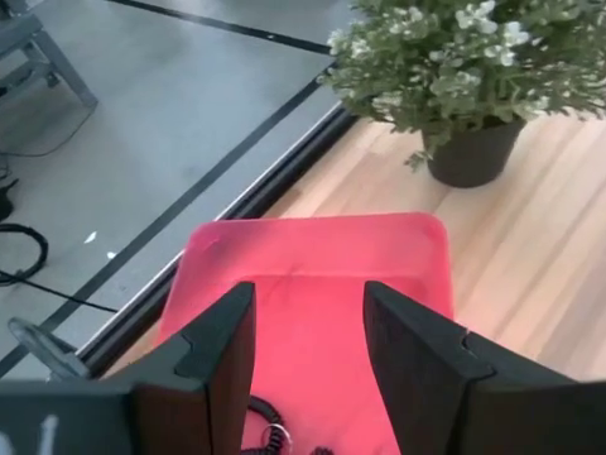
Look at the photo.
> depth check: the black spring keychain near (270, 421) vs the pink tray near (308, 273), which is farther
The pink tray.
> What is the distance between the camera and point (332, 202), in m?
About 0.404 m from the camera.
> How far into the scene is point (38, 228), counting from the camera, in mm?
1850 mm or so.
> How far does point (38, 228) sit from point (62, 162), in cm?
~45.3 cm
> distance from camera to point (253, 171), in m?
1.746 m or so.
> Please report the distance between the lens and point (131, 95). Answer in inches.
93.4 in.
